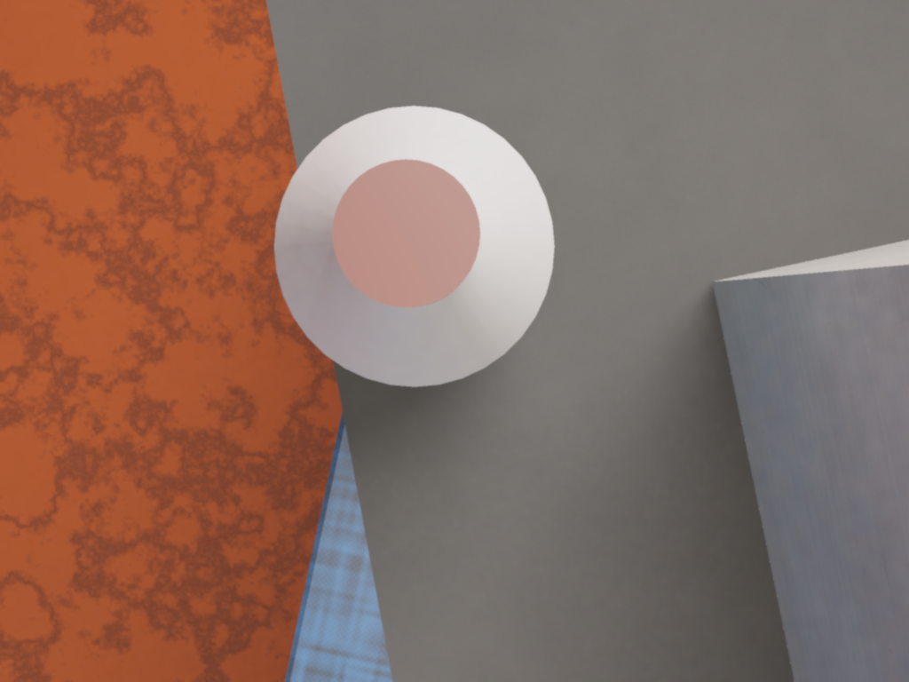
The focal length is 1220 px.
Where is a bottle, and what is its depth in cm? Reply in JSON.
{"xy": [414, 246], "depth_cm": 24.6}
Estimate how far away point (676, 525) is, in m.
0.437
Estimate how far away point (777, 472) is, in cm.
39.9
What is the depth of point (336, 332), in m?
0.292
